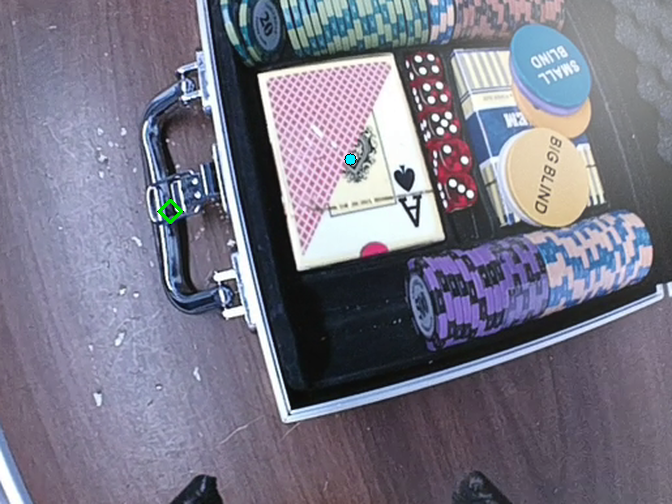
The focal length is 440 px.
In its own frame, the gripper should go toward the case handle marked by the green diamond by 7 cm to the left and 3 cm up.
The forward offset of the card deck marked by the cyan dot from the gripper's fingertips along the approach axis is 12 cm.
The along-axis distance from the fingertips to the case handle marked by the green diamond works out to 12 cm.
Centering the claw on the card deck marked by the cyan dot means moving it 1 cm to the right and 5 cm up.
